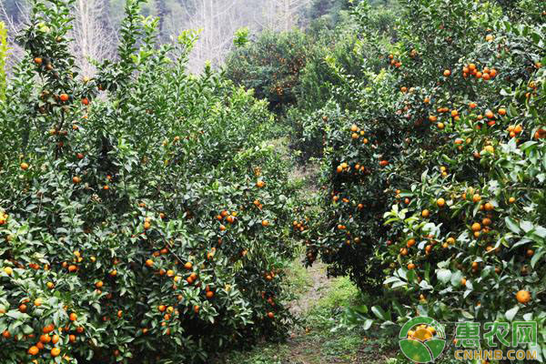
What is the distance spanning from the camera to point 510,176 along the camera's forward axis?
83.0 inches

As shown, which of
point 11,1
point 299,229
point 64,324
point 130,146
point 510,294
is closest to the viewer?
point 510,294

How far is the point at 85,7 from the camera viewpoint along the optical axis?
49.0ft

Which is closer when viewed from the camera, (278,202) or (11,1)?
(278,202)

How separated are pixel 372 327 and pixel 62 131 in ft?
12.5

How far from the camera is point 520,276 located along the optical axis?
2.09 metres

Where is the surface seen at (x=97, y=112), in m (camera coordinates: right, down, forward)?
(-1.52, -0.60, 3.94)

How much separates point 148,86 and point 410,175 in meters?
2.45

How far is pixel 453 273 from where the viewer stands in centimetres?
215

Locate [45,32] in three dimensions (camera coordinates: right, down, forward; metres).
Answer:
(-1.68, -1.10, 3.35)

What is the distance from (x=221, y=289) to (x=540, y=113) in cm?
247

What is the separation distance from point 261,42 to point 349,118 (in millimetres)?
13111

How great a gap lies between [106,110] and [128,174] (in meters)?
0.65

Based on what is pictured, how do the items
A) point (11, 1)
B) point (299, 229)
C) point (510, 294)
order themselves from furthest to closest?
point (11, 1) > point (299, 229) > point (510, 294)

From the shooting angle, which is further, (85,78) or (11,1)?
(11,1)

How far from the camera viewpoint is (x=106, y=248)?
10.7 feet

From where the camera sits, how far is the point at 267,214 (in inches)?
166

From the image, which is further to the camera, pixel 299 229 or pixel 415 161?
pixel 299 229

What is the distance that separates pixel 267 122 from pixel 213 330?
571 centimetres

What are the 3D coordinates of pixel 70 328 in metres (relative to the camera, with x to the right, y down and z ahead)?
(-1.26, 0.92, 2.83)

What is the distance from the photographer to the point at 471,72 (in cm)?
387

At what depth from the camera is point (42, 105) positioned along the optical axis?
347 cm

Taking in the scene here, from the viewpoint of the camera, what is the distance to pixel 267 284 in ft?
14.7
